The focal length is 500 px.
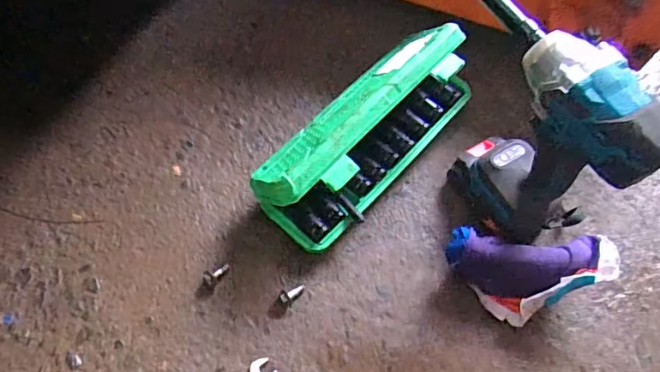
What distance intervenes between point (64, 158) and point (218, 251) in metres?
0.218

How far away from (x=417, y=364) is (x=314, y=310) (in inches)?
4.61

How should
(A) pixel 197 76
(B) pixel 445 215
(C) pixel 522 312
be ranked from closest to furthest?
1. (C) pixel 522 312
2. (B) pixel 445 215
3. (A) pixel 197 76

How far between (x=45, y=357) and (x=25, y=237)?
13.2 cm

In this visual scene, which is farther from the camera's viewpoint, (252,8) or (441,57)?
(252,8)

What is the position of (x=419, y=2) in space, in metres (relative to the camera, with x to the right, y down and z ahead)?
(0.122, -0.250, 0.675)

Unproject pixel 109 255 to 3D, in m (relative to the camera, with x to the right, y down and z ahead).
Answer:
(-0.237, 0.075, 0.533)

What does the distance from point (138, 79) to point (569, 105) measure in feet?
1.619

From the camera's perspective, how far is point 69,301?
512 millimetres

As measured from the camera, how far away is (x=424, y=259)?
0.542 meters

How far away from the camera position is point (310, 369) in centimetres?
49.1

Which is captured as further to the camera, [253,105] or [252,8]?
[252,8]

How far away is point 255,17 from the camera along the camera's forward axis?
67.3cm

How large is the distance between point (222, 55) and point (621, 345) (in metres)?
0.567

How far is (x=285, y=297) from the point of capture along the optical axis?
1.663ft

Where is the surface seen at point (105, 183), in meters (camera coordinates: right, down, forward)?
(-0.258, -0.003, 0.568)

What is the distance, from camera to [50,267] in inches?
20.68

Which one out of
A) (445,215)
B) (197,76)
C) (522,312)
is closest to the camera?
(522,312)

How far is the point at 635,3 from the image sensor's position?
1.778ft

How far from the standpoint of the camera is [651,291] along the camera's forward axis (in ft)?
1.748

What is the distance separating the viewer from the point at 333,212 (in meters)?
0.526

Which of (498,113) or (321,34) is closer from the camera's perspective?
(498,113)

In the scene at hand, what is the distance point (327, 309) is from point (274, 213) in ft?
0.376
